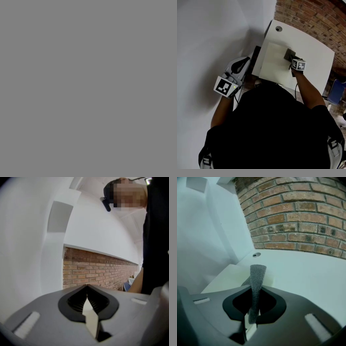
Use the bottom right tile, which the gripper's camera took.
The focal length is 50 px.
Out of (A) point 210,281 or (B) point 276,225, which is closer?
(B) point 276,225

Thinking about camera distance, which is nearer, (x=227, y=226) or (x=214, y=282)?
(x=214, y=282)

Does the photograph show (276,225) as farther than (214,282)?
Yes

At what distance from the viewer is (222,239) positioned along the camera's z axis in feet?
1.00

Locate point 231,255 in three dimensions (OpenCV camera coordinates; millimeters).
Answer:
(-253, -55, 390)

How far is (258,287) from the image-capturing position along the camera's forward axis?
0.09m

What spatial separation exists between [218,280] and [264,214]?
0.44 meters

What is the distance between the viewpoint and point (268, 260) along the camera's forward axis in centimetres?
30.7

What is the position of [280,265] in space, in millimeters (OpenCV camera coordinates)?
(96, 19, 258)

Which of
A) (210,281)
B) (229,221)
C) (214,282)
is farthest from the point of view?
(210,281)

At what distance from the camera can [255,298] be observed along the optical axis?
0.09 metres

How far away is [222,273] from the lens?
8.02 inches

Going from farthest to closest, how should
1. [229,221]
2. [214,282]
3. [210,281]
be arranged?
1. [210,281]
2. [229,221]
3. [214,282]

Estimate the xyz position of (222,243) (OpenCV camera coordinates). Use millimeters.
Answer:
(-328, -155, 353)

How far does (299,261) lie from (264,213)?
0.35 m

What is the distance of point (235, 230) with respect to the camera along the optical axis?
30.6 cm

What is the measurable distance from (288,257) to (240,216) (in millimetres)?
452

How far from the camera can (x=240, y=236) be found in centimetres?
34.5

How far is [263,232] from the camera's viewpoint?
34.6cm

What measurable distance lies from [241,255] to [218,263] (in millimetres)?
233

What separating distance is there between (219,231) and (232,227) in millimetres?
112

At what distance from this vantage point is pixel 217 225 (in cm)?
23.6

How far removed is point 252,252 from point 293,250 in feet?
1.08
